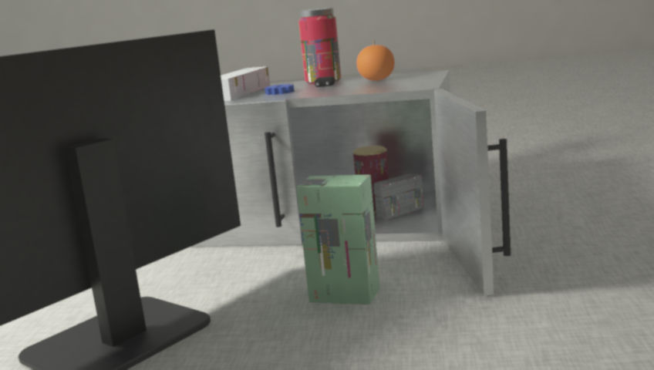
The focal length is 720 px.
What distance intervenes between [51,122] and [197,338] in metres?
0.34

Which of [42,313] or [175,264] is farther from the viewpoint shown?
[175,264]

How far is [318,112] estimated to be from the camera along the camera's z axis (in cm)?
151.9

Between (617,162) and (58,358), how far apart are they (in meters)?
1.28

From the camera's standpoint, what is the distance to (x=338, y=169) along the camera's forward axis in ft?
5.06

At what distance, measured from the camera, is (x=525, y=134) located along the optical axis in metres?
2.05

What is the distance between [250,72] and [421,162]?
0.40 metres

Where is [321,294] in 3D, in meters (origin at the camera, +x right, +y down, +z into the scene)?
(-0.008, 0.160, 1.042)

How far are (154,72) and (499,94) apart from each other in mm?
2060

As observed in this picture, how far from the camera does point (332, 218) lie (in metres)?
1.00

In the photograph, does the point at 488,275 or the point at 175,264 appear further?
the point at 175,264

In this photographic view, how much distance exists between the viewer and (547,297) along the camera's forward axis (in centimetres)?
98.8

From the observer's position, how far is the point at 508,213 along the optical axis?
39.63 inches

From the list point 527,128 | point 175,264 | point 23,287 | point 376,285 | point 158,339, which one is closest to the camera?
point 23,287

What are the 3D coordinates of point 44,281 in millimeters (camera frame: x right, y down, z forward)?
(-352, 121, 892)

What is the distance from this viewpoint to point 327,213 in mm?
1004

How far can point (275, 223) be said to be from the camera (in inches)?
49.66

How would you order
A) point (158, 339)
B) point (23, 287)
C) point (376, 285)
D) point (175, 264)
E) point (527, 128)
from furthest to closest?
point (527, 128) → point (175, 264) → point (376, 285) → point (158, 339) → point (23, 287)

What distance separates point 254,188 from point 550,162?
79.0 cm

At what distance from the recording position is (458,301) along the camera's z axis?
1.00 meters

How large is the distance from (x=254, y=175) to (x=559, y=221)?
554 millimetres

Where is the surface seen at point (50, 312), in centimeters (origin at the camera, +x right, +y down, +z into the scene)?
(-42.9, 19.8, 111.1)

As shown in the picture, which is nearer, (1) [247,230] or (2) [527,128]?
(1) [247,230]
